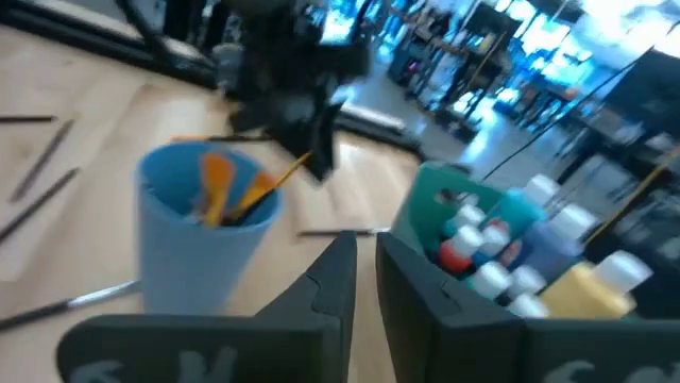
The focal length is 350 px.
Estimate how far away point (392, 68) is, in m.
5.281
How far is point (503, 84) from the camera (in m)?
4.628
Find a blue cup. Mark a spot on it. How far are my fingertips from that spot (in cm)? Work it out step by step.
Where the fingertips would meet: pixel (370, 252), depth ≈ 10.9 cm
Blue cup: pixel (194, 256), depth ≈ 19.3 cm
Ahead = object depth - fingertip depth = 19.3 - 10.9 = 8.4 cm
Right of the fingertips ≈ -9.1 cm
Down from the fingertips ≈ 1.7 cm
Distance = √(ahead² + right² + down²) = √(8.4² + (-9.1)² + 1.7²) = 12.5 cm
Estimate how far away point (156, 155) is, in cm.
20.8
